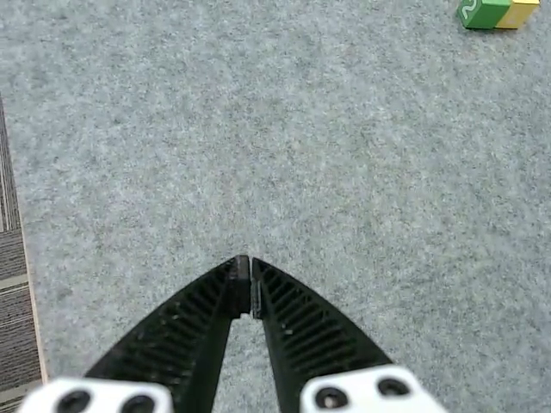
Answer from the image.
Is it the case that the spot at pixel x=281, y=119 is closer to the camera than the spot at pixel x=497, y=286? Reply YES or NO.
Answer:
NO
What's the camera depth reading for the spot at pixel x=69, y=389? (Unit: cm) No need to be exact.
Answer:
about 7 cm
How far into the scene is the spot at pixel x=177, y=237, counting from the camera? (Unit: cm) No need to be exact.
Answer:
about 26 cm
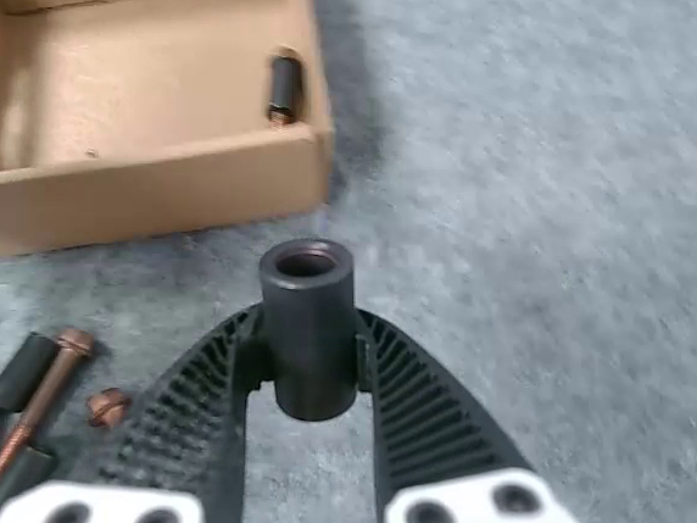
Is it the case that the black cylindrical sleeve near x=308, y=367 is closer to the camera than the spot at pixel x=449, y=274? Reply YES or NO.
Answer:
YES
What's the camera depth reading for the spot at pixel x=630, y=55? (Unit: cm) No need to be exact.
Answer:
about 31 cm
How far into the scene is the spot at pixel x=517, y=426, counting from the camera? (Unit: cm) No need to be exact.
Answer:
about 24 cm
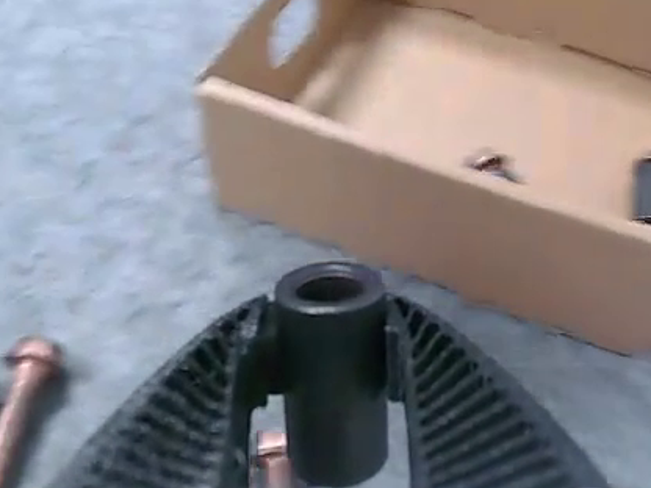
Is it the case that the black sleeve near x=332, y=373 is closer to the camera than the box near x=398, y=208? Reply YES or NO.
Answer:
YES
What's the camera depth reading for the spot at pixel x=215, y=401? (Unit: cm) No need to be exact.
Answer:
about 11 cm
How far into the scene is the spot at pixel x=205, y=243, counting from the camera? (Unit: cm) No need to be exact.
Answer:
about 28 cm
